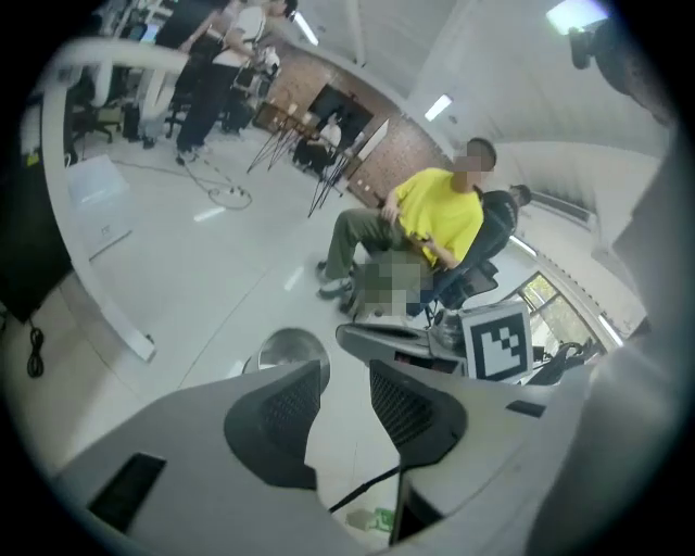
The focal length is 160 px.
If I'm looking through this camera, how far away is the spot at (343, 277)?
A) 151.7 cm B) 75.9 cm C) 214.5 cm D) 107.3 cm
D
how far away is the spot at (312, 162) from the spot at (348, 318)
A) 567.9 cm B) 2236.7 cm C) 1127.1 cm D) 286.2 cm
D
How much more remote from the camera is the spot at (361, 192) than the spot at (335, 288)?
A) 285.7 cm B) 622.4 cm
A
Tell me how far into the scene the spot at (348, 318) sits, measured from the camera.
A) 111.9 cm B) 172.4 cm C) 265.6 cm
A
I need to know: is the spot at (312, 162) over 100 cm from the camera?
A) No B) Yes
B
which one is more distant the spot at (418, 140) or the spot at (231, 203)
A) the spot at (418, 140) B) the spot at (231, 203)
A
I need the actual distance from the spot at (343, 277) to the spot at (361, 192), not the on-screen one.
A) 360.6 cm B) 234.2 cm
A
